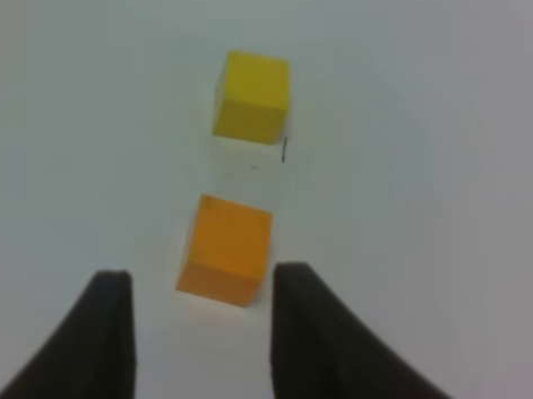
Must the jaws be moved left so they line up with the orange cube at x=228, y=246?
No.
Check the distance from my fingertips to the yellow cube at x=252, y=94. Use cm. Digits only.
30.5
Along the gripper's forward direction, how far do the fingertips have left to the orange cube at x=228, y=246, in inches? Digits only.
8.0
